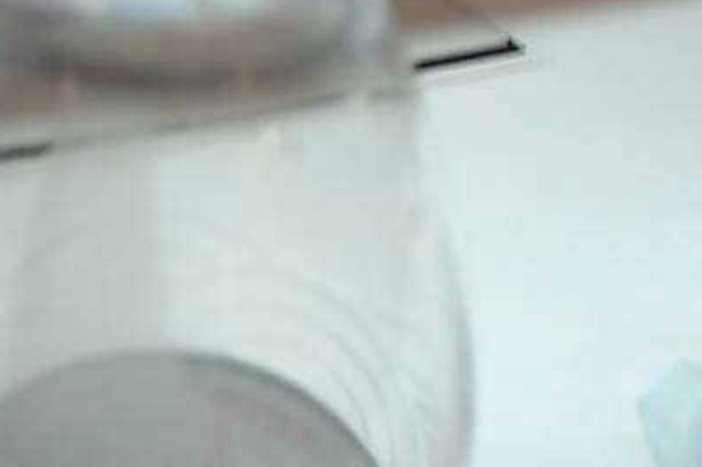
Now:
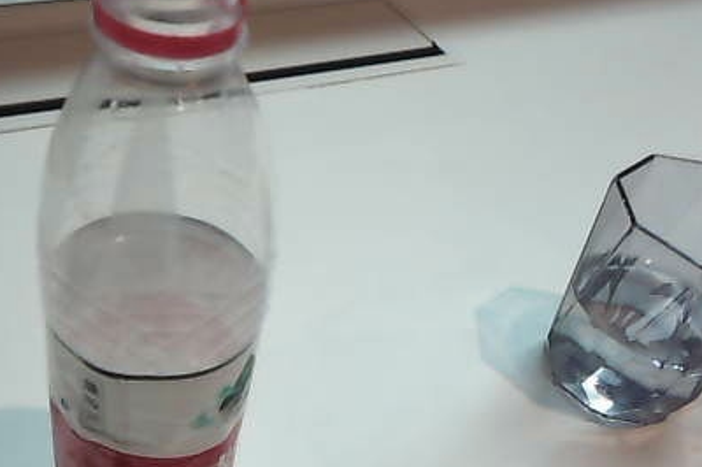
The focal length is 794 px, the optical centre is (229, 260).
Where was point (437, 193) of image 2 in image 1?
[548, 231]
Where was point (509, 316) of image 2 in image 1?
[686, 410]
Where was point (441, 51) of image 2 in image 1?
[519, 47]
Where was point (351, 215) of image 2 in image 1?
[436, 266]
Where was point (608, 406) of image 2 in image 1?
out of view
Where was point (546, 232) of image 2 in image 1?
out of view
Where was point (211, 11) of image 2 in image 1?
out of view
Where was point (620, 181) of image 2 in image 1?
out of view
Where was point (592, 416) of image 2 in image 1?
out of view
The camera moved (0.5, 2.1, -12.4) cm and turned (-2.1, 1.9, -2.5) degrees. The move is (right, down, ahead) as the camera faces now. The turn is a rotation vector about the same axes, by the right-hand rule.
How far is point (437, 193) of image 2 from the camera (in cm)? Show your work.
In image 1: (548, 231)
Lens distortion: small
Without the rotation = (548, 231) rotated by (2.1, -1.9, 2.5) degrees = (520, 216)
Shift in x = 520 - 437 = 83 px
Pixels from centre = 520 - 229 = 291 px
Depth = (focal length * move right - pixels from centre * move ahead) / shift = (794 * 0.5 - 291 * (-12.4)) / 83 = (397 - (-3608.4)) / 83 = 4005.4 / 83 = 48.3 cm
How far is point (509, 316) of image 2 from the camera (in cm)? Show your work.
In image 1: (686, 410)
Lens distortion: small
Without the rotation = (686, 410) rotated by (2.1, -1.9, 2.5) degrees = (643, 396)
Shift in x = 643 - 509 = 134 px
Pixels from centre = 643 - 229 = 414 px
Depth = (focal length * move right - pixels from centre * move ahead) / shift = (794 * 0.5 - 414 * (-12.4)) / 134 = (397 - (-5133.6)) / 134 = 5530.6 / 134 = 41.3 cm
